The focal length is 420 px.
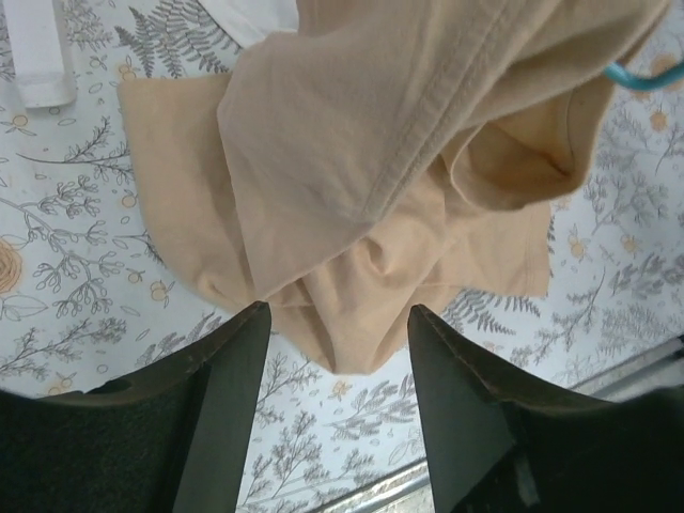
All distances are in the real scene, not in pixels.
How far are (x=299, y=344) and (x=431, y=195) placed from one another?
133 mm

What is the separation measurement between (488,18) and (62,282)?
300mm

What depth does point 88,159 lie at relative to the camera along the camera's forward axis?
29.1 centimetres

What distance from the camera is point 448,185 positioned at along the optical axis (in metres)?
0.255

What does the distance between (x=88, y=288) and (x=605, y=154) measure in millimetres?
452

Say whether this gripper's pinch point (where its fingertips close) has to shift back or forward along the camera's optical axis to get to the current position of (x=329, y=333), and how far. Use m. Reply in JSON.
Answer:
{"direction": "forward", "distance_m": 0.099}

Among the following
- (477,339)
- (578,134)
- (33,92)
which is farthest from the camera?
(477,339)

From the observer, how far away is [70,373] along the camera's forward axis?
0.274 m

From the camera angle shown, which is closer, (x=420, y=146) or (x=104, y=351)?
(x=420, y=146)

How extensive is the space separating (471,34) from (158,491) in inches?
4.45

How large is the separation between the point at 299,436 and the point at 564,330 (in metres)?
0.241

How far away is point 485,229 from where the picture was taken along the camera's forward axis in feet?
1.026

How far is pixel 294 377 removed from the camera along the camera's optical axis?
306 millimetres

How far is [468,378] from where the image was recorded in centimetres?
8.4

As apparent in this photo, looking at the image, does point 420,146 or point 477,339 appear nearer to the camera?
point 420,146

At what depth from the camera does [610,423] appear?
0.043 m

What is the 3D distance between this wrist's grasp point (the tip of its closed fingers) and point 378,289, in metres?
0.086

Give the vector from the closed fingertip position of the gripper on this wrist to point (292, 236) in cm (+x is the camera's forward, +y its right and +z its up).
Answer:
(6.9, -2.4, 3.2)

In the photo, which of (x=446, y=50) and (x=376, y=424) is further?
(x=376, y=424)

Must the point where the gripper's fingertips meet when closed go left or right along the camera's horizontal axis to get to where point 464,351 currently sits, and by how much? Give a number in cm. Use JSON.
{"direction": "right", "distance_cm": 3.3}

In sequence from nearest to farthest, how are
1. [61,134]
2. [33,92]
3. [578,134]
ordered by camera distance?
[578,134] < [33,92] < [61,134]

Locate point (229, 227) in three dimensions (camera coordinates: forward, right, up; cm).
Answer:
(30.7, -8.5, 2.6)

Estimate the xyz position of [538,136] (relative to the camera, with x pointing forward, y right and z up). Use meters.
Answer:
(0.248, 0.116, 0.076)

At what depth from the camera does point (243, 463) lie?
116mm

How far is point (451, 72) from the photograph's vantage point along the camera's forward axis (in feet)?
0.336

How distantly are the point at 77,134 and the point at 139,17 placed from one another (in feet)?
0.332

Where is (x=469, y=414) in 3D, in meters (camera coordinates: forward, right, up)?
(0.081, 0.024, -0.030)
